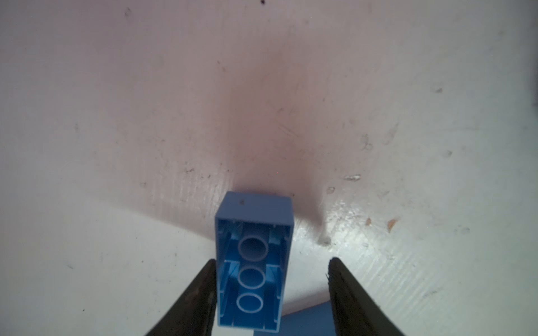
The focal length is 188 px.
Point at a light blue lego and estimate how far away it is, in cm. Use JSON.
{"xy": [253, 262], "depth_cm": 8.3}
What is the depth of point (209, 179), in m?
0.095
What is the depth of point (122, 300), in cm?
12.8
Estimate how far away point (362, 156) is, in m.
0.088
